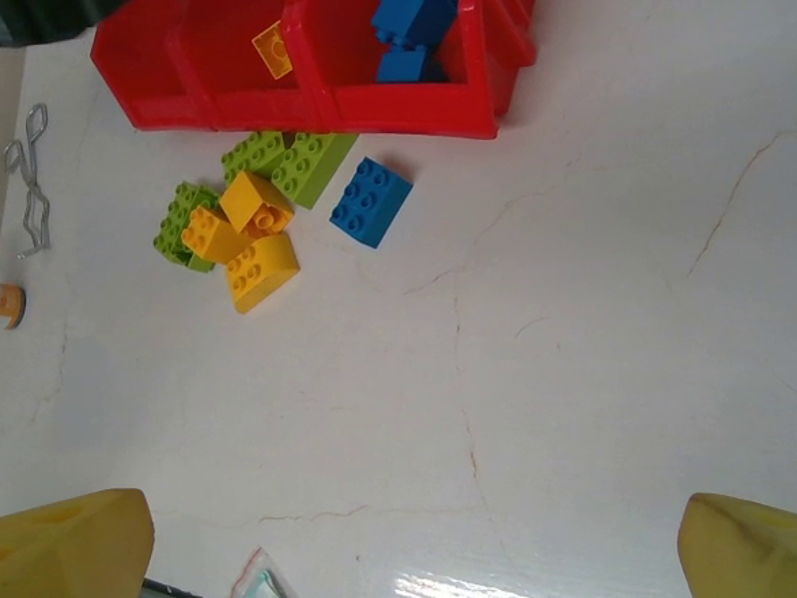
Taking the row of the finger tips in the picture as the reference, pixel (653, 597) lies below it.
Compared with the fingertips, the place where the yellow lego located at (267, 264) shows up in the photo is higher.
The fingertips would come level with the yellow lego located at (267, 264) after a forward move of 0.287 meters.
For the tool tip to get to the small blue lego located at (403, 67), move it 0.007 meters to the left, 0.068 meters up and 0.281 meters forward.
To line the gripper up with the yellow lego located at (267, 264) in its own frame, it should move 0.104 meters to the left and 0.058 meters down.
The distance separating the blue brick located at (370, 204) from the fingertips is 0.259 meters.
